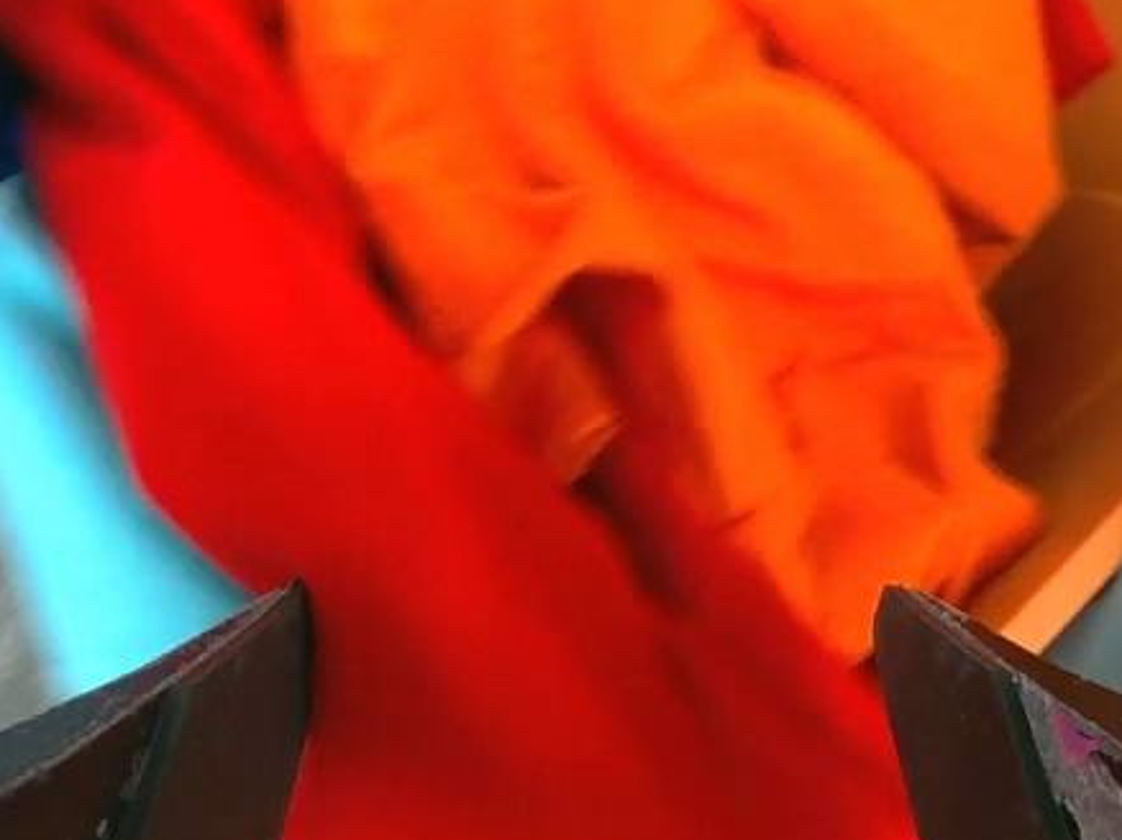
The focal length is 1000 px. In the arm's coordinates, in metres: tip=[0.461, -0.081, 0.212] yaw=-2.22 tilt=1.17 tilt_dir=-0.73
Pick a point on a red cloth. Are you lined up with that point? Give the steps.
Red cloth: pixel (598, 790)
Going straight down, the gripper lands at: (572, 632)
Gap right in the picture ≈ 0.004 m
Gap up in the picture ≈ -0.026 m
Picture right, in the arm's axes = (cos(yaw), sin(yaw)) = (cos(-2.22), sin(-2.22)) = (-0.605, -0.797)
Picture up, in the arm's axes = (-sin(yaw), cos(yaw)) = (0.797, -0.605)
Move = gap right × picture right + gap up × picture up = 0.004 × (-0.605, -0.797) + (-0.026) × (0.797, -0.605) = (-0.023, 0.013) m
New position = tip + move = (0.461, -0.081) + (-0.023, 0.013) = (0.438, -0.068) m
Distance to move = √((-0.023)² + 0.013²) = 0.026 m
Lined up (within 0.02 m)? 0.026 ≥ 0.02, so no
